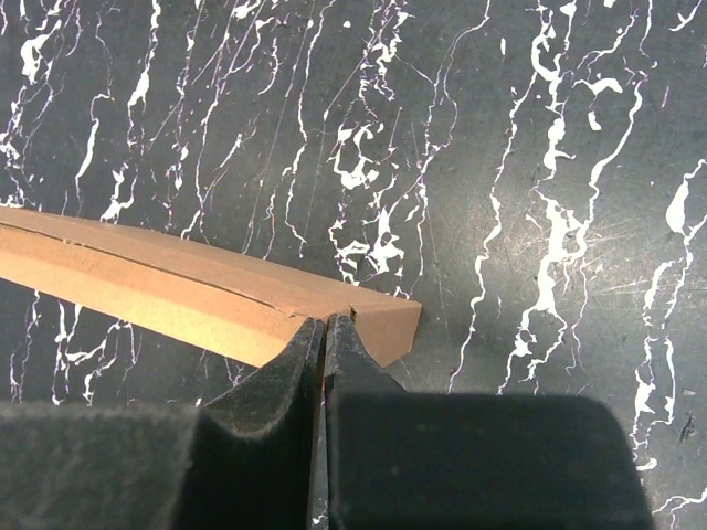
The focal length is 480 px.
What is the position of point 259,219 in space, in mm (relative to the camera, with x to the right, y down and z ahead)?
(-65, -31, 328)

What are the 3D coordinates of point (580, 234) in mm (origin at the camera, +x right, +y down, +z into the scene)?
(126, -17, 265)

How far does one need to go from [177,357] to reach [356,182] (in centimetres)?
18.0

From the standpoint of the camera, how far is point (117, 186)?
1.212 feet

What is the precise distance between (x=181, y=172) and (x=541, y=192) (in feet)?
0.81

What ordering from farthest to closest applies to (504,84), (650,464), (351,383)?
(504,84) → (650,464) → (351,383)

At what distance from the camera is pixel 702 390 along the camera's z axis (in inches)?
9.59

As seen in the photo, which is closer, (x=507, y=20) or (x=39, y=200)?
(x=507, y=20)

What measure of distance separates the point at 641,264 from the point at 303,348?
22.0 centimetres

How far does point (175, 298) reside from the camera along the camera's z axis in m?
0.18

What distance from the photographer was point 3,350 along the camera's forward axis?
39.9 cm

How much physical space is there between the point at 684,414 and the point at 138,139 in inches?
15.60

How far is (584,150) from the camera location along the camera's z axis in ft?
0.88

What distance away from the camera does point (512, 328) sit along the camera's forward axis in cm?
27.4

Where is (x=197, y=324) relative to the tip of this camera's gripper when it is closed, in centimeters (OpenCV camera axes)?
(-5.1, 0.3, 3.2)

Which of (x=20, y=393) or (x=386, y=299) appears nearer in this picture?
(x=386, y=299)

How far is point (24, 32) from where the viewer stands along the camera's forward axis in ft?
1.34

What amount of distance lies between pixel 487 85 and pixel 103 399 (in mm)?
352

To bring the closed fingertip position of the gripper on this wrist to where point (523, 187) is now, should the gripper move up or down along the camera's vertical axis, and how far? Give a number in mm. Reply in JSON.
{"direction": "up", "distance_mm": 64}

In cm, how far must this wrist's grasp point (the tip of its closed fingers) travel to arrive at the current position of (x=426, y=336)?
15.2

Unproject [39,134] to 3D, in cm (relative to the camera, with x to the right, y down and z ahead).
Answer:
(-26.5, -11.0, 39.9)

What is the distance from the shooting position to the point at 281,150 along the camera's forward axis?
1.070 feet

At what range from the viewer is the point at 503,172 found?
0.28 meters

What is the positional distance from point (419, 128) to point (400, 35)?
0.204ft

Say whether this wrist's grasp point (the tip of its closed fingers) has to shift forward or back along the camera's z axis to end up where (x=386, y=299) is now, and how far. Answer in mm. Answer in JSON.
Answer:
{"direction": "forward", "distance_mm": 118}

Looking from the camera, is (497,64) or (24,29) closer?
(497,64)

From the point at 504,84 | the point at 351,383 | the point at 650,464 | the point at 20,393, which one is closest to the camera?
the point at 351,383
